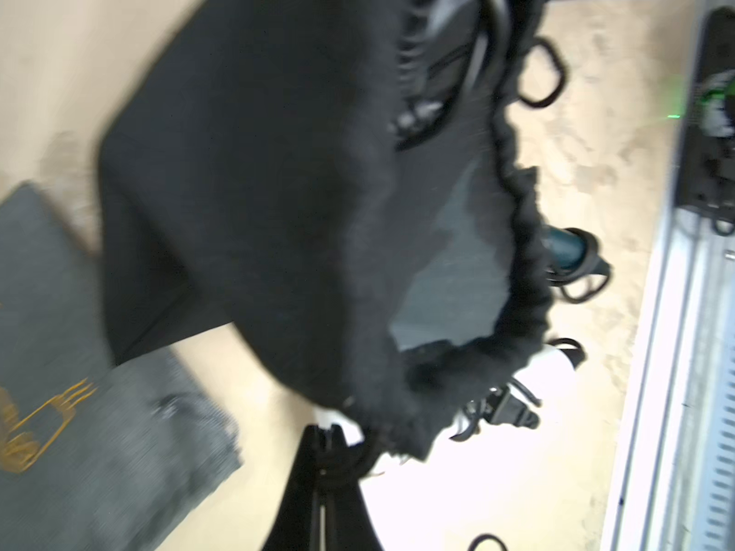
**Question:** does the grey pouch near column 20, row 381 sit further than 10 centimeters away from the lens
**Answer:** yes

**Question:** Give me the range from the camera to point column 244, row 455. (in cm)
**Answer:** 23.1 centimeters

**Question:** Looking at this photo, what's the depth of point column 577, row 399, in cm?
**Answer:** 31.0 centimeters

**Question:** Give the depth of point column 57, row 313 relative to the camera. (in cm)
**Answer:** 19.5 centimeters

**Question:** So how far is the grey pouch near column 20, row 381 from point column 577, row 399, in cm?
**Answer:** 44.9 centimeters

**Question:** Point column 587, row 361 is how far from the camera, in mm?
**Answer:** 314 millimeters

